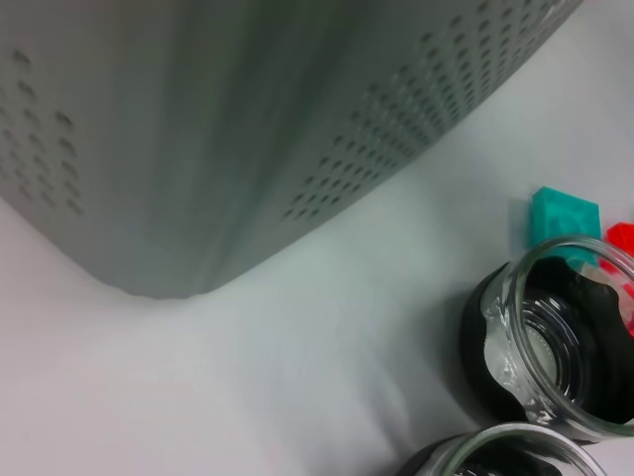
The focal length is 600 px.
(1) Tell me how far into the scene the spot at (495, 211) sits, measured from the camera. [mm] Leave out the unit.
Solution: 287
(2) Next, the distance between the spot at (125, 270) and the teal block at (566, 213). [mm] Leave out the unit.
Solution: 202
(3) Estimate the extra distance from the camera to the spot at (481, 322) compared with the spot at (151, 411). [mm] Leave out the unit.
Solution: 31
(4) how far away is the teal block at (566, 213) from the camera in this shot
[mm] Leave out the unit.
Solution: 284
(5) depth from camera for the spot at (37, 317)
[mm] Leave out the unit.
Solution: 202
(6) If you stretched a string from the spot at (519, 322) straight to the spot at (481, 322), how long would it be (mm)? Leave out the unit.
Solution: 19
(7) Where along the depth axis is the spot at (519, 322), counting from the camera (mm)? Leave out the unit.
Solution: 215
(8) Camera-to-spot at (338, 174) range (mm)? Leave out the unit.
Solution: 180
